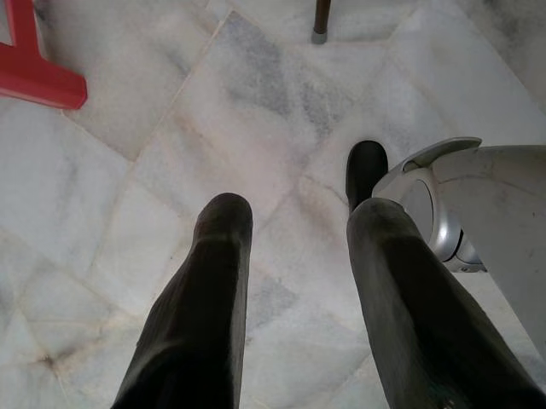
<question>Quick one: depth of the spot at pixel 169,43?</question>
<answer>60.2 centimetres</answer>
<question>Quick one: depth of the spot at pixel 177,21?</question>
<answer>59.5 centimetres</answer>
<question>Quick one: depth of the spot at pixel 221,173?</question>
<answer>64.4 centimetres</answer>
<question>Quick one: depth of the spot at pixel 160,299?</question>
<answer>6.9 centimetres</answer>
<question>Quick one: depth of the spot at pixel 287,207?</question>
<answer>64.0 centimetres</answer>
